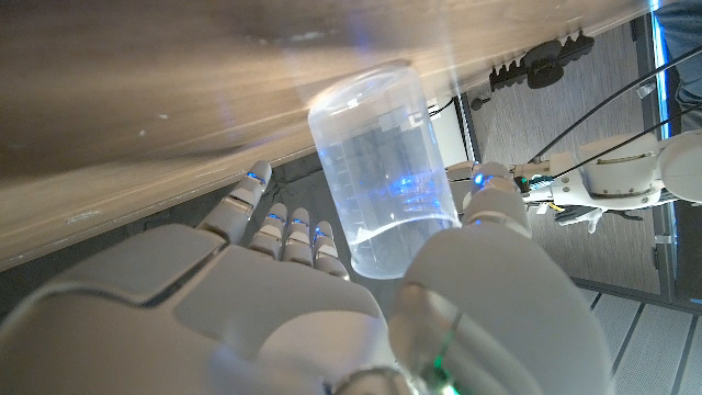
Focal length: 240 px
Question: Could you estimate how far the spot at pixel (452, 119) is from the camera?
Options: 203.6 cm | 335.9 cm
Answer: 203.6 cm

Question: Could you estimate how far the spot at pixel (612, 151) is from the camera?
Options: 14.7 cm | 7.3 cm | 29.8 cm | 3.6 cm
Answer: 29.8 cm

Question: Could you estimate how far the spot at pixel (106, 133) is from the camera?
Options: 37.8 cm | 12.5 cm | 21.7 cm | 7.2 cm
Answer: 7.2 cm

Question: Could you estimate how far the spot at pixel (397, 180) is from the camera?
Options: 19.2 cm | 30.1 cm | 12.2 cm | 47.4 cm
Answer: 12.2 cm

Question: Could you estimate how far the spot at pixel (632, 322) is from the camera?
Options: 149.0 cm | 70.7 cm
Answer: 149.0 cm

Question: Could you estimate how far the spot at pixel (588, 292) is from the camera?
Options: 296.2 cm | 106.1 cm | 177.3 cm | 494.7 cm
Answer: 177.3 cm

